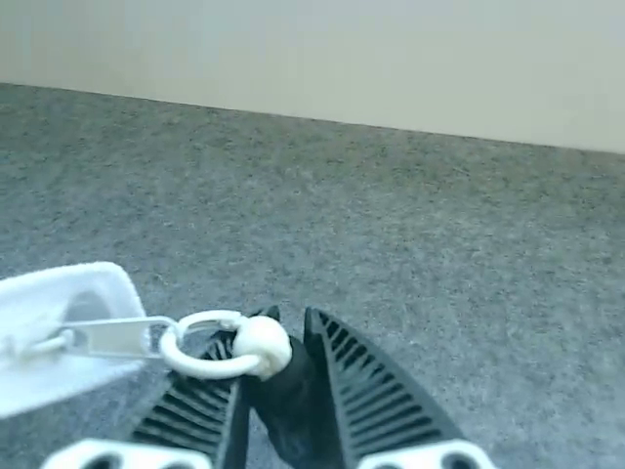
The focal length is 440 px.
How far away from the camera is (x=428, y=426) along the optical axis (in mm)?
85

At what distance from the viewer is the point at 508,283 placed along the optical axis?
0.281m

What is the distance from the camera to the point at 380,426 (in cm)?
8.6

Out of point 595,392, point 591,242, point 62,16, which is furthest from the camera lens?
point 62,16

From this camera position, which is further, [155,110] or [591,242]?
[155,110]

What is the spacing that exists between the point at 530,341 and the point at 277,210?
192 mm

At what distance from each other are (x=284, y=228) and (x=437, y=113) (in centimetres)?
19.3

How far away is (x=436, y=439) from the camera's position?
3.23 inches

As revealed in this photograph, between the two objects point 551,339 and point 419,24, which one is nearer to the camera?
point 551,339

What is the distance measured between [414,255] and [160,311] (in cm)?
16.8

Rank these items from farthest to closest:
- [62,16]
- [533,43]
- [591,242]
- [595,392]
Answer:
[62,16] → [533,43] → [591,242] → [595,392]

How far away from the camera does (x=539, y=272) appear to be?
0.286m

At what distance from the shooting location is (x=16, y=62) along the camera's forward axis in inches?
17.90

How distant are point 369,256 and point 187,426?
0.736ft

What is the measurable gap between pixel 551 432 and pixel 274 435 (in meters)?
0.168

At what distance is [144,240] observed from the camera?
1.047 ft

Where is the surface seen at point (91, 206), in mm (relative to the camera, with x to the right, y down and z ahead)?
(-184, -22, 350)

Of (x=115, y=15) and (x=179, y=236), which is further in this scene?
(x=115, y=15)

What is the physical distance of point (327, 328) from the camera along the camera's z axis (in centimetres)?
11.7

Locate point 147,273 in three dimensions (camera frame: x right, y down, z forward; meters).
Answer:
(-0.118, 0.026, 0.295)

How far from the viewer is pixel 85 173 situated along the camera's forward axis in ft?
1.256

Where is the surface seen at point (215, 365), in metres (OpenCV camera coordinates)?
(-0.024, 0.029, 0.097)

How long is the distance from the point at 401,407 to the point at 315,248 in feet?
0.718
